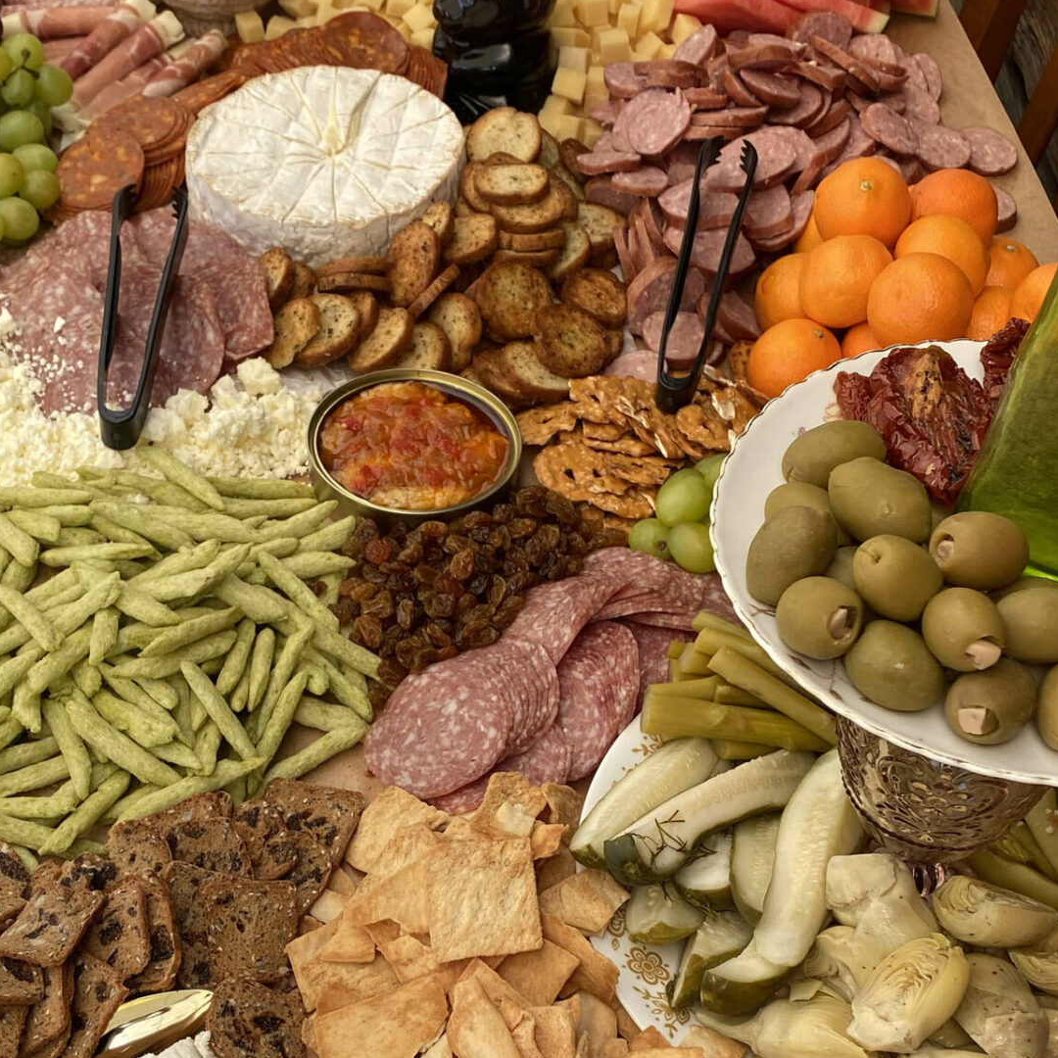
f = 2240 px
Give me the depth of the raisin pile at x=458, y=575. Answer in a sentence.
In this image, the depth of the raisin pile at x=458, y=575 is roughly 1027 millimetres.
